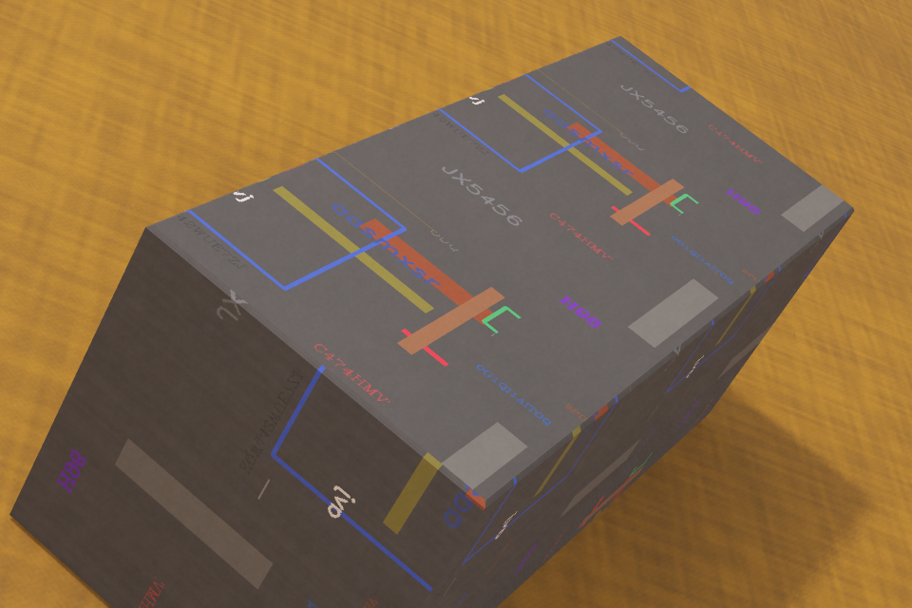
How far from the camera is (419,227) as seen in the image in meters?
0.36

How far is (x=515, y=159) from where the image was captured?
1.310 ft

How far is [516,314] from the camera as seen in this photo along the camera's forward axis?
349mm

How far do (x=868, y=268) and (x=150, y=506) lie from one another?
1.155 ft

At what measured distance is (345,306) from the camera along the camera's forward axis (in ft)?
1.07

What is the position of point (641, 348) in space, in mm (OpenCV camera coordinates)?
(36, 9, 362)

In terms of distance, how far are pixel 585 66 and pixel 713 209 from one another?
2.13 inches

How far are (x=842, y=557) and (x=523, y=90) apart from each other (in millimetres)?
149

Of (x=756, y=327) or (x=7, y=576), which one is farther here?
(x=756, y=327)

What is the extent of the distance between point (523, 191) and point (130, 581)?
11.4 cm

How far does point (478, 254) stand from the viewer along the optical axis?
360 mm

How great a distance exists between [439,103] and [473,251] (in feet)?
0.72

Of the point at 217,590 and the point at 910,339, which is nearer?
the point at 217,590

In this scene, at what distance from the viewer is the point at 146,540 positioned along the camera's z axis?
33.7 cm

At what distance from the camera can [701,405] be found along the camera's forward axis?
1.544ft

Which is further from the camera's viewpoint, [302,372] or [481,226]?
[481,226]

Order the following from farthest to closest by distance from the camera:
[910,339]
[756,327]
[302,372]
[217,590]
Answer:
[910,339] > [756,327] > [217,590] > [302,372]

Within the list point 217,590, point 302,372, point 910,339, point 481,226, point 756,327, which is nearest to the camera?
point 302,372

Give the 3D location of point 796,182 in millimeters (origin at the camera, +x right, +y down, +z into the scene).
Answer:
(83, -30, 460)

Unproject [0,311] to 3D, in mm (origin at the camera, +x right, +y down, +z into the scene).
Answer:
(-97, 2, 399)

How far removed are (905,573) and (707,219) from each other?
126 mm

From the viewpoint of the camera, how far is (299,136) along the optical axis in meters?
0.52

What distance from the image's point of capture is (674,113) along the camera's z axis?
1.503 feet
